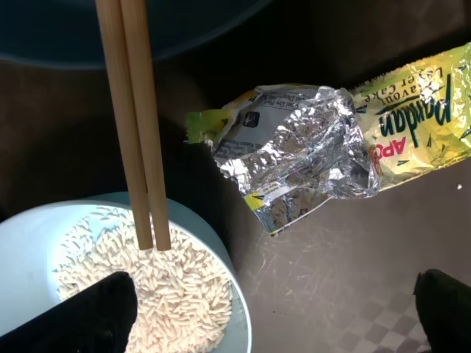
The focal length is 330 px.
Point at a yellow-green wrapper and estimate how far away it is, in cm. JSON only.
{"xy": [425, 106], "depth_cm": 15.4}
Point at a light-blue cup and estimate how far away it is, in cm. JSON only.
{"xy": [5, 287], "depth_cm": 14.4}
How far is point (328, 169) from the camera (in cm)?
14.5
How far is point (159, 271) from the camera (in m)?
0.161
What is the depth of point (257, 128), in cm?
10.6
